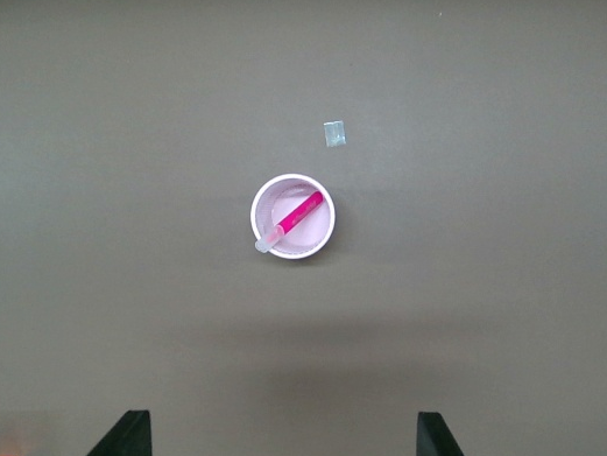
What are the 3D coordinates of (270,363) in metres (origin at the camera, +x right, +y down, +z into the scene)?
(-0.042, 0.175, 0.578)

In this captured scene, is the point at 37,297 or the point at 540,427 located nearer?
the point at 540,427

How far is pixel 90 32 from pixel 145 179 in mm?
194

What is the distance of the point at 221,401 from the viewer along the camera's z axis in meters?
0.586

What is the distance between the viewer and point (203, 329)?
0.584 meters

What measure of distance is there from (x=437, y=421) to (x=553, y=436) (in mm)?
541

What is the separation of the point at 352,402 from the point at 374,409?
30mm

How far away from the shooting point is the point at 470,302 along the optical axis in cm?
55.3

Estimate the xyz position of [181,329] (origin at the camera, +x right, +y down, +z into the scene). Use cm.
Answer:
(-16.0, 13.3, 58.7)

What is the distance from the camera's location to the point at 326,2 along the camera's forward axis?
0.553 m

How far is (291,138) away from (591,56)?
0.365 meters

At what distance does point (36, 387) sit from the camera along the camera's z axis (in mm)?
610

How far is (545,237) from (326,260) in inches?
10.60

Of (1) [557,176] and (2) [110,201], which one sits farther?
(2) [110,201]

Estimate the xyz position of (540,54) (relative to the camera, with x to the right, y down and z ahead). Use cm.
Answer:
(27.9, -20.5, 53.3)

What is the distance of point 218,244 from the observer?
57.8 cm

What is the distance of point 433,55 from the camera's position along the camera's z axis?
54.4 centimetres

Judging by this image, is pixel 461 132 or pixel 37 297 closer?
pixel 461 132

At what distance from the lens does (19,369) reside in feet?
2.003

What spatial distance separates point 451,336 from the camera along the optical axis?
0.557 metres

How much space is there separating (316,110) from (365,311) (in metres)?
0.257
